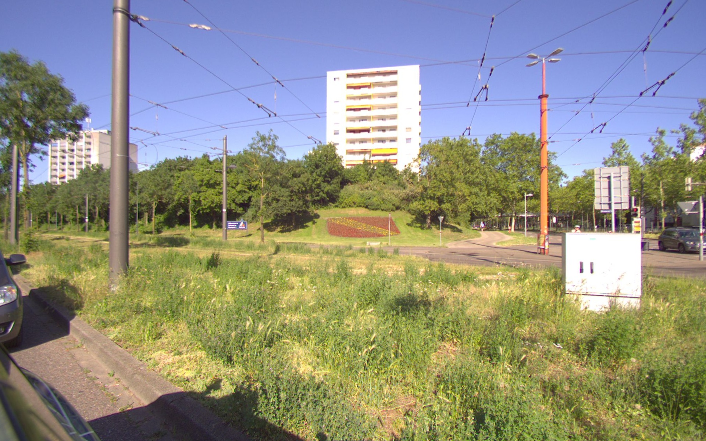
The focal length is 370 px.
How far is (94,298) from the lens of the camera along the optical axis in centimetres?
626

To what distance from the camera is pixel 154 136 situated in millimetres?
16120

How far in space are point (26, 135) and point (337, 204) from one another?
40.4 meters

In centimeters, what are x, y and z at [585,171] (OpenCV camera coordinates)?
(4374, -861, 6753)

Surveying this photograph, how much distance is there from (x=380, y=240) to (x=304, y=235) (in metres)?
9.93

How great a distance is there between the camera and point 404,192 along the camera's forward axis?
178ft

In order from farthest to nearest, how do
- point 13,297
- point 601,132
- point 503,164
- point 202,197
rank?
point 503,164
point 202,197
point 601,132
point 13,297

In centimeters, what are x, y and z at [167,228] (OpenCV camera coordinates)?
(-3216, 159, 6542)

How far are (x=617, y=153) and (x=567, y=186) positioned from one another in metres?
25.3

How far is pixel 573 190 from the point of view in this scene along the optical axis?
75582mm

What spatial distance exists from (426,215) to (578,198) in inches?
1644

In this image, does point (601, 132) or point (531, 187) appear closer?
point (601, 132)

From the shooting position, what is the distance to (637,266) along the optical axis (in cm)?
628

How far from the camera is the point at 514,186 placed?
69313 mm

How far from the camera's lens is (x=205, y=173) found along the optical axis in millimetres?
53691

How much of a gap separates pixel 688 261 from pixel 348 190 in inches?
1607

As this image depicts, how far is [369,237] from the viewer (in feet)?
139

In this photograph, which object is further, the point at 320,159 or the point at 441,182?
the point at 320,159

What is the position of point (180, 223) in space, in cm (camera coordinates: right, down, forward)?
(-3029, 81, 6645)

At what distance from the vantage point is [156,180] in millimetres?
37622

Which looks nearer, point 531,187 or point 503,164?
point 531,187

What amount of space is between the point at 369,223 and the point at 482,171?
3367 cm

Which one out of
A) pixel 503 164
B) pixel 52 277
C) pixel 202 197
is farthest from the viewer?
pixel 503 164
